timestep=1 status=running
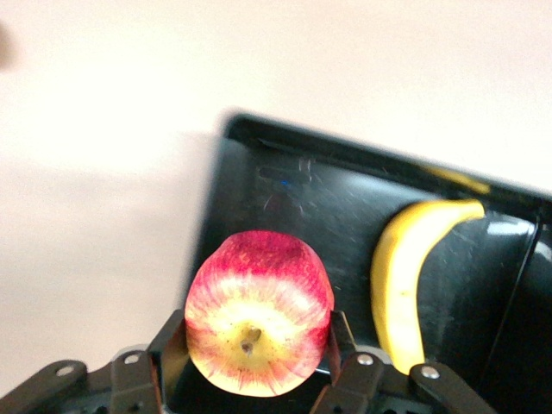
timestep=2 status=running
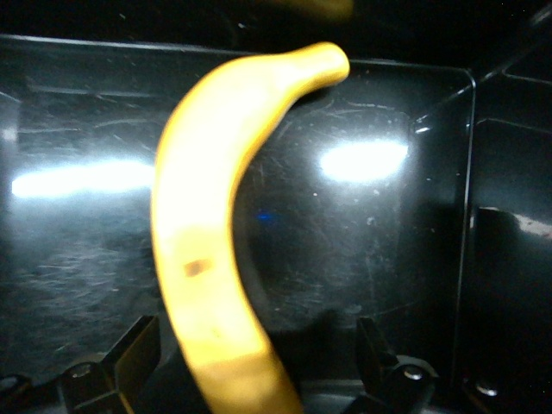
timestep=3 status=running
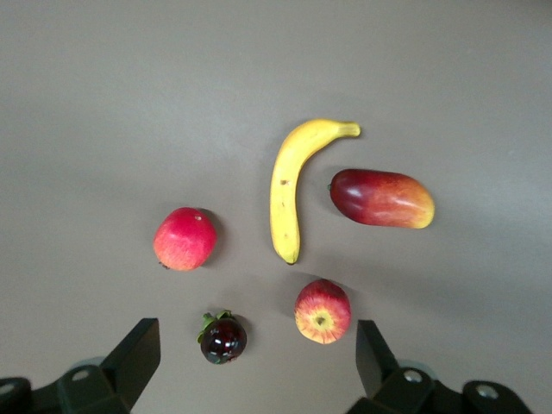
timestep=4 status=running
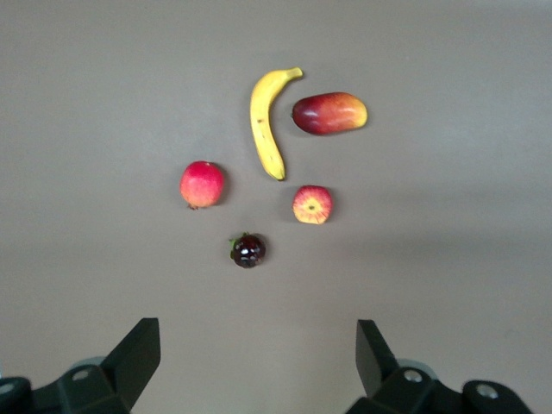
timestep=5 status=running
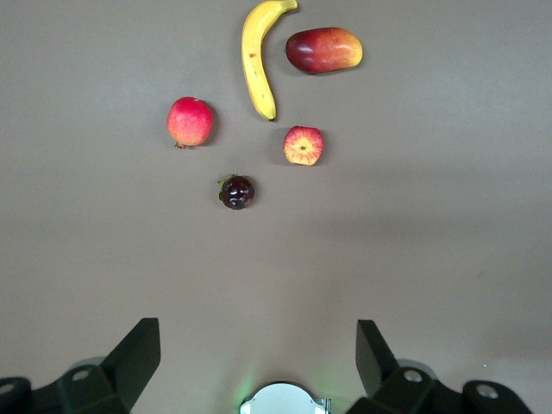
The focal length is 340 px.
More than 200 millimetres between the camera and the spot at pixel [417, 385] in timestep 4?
No.

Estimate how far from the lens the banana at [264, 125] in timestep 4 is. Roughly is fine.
The depth is 566 millimetres.

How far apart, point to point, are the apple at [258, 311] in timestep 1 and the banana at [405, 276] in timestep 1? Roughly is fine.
Close to 208 millimetres.

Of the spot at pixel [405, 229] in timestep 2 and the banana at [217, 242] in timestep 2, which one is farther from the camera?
That would be the spot at pixel [405, 229] in timestep 2.

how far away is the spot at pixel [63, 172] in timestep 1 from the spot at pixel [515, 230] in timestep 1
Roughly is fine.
That's roughly 466 millimetres.

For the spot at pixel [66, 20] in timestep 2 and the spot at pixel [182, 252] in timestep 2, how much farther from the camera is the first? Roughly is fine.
That's about 23 millimetres.

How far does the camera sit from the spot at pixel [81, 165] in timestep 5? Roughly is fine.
Approximately 628 millimetres.

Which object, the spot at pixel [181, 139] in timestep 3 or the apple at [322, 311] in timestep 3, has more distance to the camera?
The spot at pixel [181, 139] in timestep 3 lies farther out.

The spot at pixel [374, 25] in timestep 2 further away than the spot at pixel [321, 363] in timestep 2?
No.

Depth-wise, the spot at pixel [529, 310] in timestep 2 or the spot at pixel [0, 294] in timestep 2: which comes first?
The spot at pixel [529, 310] in timestep 2.

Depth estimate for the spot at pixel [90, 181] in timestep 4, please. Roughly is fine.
Close to 645 millimetres.

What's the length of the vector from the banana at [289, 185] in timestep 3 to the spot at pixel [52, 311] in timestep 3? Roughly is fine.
Estimated: 431 millimetres.

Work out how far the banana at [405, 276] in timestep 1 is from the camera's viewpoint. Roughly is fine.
Estimated at 303 millimetres.

